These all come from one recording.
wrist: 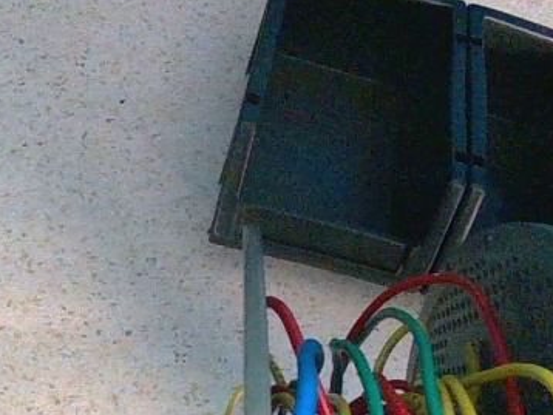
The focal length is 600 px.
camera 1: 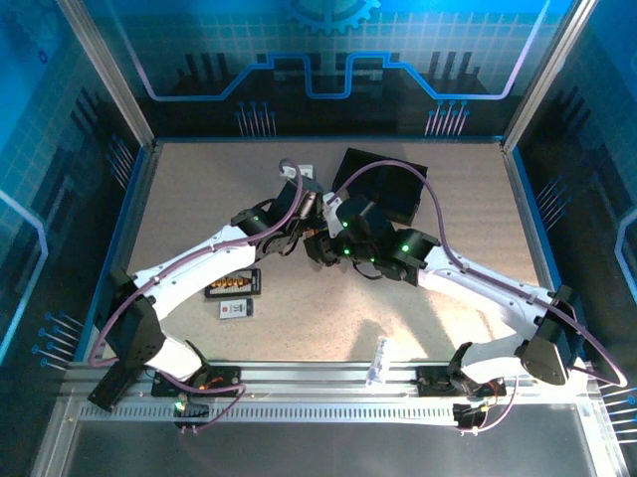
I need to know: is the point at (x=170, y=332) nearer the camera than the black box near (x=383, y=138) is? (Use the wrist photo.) Yes
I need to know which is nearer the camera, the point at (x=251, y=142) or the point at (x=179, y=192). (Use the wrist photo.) point at (x=251, y=142)
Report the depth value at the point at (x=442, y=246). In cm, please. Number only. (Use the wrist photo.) 32.1
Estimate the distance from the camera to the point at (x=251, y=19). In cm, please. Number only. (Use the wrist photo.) 44.2
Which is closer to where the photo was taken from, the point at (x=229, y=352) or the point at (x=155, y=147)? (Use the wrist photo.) point at (x=229, y=352)
